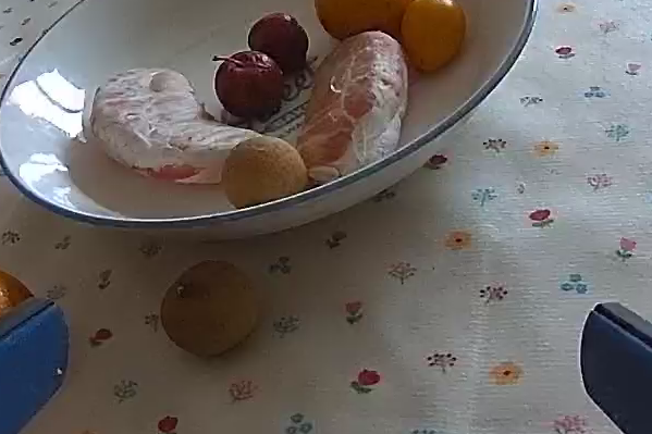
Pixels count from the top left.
Reading across the image the way English is read, which one comes later, the brownish fruit near (209, 308) or the small orange fruit near (433, 28)?
=> The small orange fruit
To shift a digital zoom from framing the small orange fruit near (433, 28) to framing the brownish fruit near (209, 308), which horizontal direction must the view pan in the image, right or left?
=> Left
If the picture were flipped upside down, would the small orange fruit near (433, 28) be above the brownish fruit near (209, 308)?
=> No
